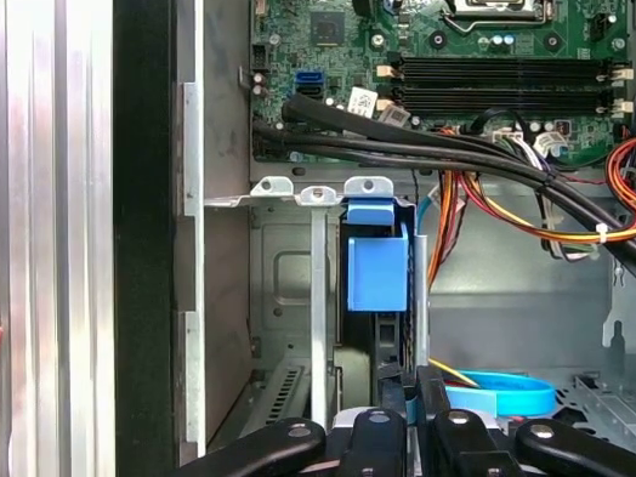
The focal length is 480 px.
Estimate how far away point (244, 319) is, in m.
0.305
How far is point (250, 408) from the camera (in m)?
0.266
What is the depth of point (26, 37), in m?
0.321
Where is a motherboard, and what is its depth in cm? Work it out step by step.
Position in the image: (413, 10)
Opposite edges: (251, 22), (626, 29)
Apparent span = sqrt((626 - 251)**2 + (29 - 22)**2) = 375 px
Real span ~ 24.5 cm
Distance = focal length * real span / apparent span = 480 * 24.5 / 375 = 31.4 cm
